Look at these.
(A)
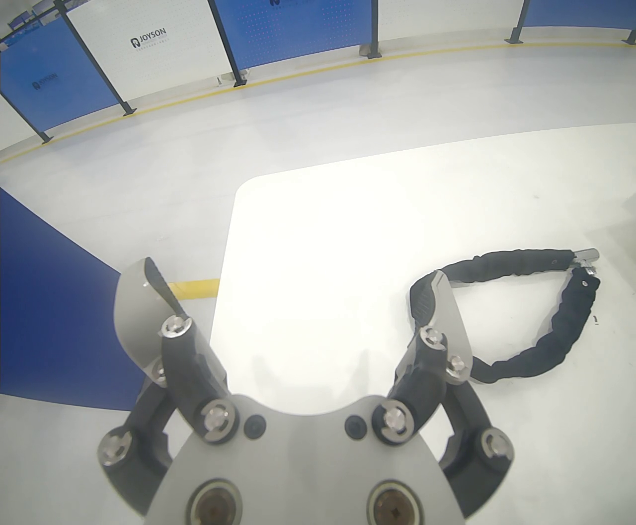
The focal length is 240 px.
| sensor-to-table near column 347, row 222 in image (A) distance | 16 inches |
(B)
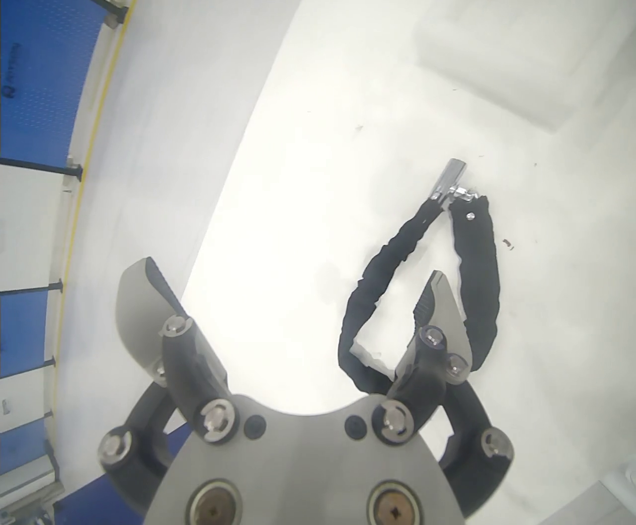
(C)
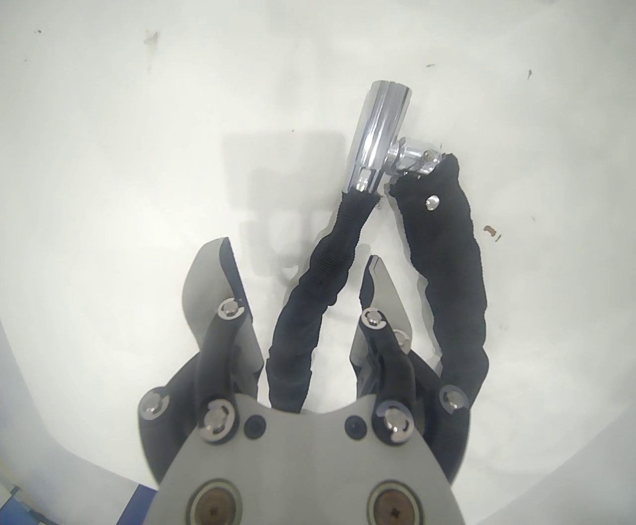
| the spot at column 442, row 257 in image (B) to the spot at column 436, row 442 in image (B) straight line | 8 inches |
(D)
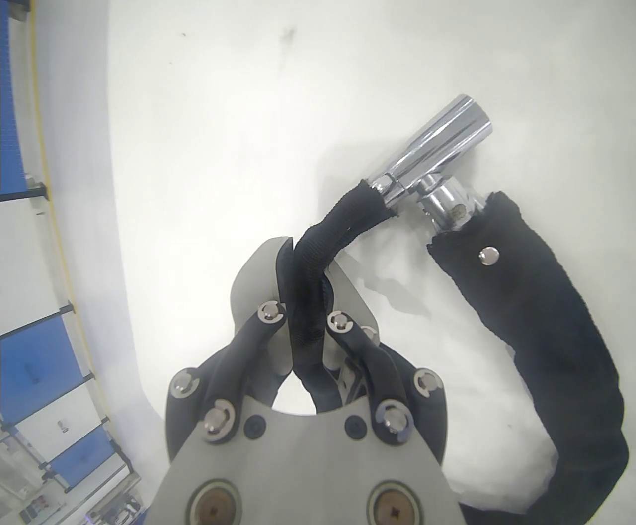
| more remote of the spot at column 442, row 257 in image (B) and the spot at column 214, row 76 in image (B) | The spot at column 214, row 76 in image (B) |
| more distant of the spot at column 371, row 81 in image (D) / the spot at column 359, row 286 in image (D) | The spot at column 359, row 286 in image (D) |
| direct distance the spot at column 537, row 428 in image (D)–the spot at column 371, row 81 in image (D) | 8 inches |
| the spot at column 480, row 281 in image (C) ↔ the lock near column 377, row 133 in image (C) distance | 4 inches |
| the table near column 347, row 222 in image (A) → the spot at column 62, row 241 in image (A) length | 32 inches |
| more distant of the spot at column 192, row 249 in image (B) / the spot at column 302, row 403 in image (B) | The spot at column 192, row 249 in image (B) |
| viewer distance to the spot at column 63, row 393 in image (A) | 26 inches |
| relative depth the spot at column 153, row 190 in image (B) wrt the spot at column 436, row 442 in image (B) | 53 inches |
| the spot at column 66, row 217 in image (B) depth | 94 inches |
